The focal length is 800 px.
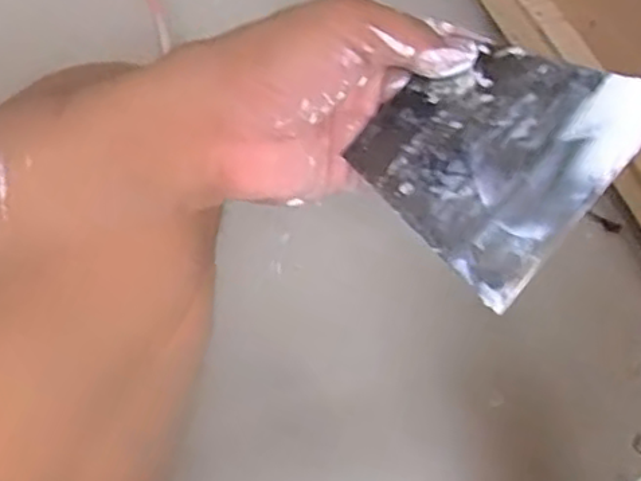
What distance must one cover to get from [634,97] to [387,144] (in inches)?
3.85

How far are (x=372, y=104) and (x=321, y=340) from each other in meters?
0.468

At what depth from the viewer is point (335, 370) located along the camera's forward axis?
77.6 cm

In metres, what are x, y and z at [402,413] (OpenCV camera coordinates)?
(0.076, 0.161, 0.748)

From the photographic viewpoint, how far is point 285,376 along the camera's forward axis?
768 mm

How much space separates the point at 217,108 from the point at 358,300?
1.704ft

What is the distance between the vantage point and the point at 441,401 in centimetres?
75.2

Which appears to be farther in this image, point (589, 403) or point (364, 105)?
point (589, 403)

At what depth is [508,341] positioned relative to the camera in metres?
0.774

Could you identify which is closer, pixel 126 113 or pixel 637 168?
pixel 126 113

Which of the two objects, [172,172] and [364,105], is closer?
[172,172]

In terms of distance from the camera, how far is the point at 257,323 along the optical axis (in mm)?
795

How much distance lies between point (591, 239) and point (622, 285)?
60 millimetres

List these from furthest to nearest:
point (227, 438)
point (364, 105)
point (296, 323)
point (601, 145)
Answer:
point (296, 323) > point (227, 438) > point (364, 105) > point (601, 145)

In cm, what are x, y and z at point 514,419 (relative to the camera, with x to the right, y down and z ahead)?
(17.5, 16.2, 72.6)

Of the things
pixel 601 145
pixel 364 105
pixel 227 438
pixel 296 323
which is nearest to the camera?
pixel 601 145

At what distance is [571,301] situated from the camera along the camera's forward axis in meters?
0.784

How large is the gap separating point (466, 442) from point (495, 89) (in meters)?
0.462

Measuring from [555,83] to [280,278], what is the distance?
0.524m

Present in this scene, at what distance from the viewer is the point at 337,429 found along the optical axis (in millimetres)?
737

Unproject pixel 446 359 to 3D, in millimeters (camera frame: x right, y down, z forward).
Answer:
(122, 114, 772)

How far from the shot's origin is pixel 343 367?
0.778 metres

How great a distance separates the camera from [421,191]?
32.3 centimetres
